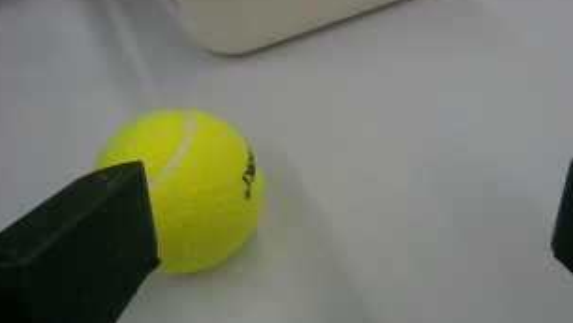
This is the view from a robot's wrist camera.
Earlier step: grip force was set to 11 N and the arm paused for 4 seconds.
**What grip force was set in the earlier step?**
The grip force was set to 11 N.

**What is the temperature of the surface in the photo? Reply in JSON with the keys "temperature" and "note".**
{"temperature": null, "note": "The photo can't show how warm or cold the surface is."}

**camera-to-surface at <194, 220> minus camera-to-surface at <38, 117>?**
-118 millimeters.

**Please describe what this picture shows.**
A bright yellow-green tennis ball with a pale seam and dark printing rests on a plain whitish surface, with part of a pale object at the top edge.

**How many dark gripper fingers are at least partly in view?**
Two dark gripper fingers are partly in view.

